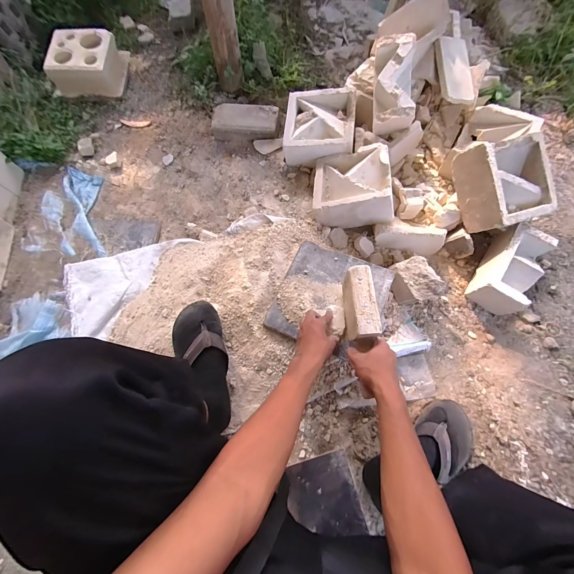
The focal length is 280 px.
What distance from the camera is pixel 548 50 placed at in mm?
927

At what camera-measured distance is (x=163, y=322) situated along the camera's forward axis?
0.699 metres

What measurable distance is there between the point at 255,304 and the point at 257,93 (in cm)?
79.9

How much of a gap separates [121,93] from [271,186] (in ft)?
2.464

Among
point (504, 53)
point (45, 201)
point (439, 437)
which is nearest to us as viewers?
point (439, 437)

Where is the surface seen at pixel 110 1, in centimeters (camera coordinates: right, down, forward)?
(-75.7, -122.2, 119.2)

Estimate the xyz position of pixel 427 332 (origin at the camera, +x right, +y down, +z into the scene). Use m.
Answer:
(0.356, 0.114, 0.706)

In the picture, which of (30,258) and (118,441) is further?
(30,258)

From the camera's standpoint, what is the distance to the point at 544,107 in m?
0.901

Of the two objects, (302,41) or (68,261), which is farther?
(302,41)

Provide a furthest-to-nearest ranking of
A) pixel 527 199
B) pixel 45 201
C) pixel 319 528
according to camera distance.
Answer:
pixel 45 201, pixel 527 199, pixel 319 528

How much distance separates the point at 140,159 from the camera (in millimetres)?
945

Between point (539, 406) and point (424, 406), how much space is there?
258mm

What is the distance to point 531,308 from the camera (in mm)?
696

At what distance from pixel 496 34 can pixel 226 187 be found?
1.130m

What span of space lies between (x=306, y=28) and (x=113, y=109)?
822 millimetres

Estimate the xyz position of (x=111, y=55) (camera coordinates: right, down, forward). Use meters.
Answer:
(-0.659, -0.865, 1.044)

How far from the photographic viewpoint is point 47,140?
887 mm

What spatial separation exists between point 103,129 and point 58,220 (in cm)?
40.7

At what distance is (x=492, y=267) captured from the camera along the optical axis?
0.694 metres

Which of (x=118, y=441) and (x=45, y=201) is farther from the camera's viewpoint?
(x=45, y=201)

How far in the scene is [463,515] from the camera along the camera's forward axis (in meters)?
0.387

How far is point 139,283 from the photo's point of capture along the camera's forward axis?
761 mm
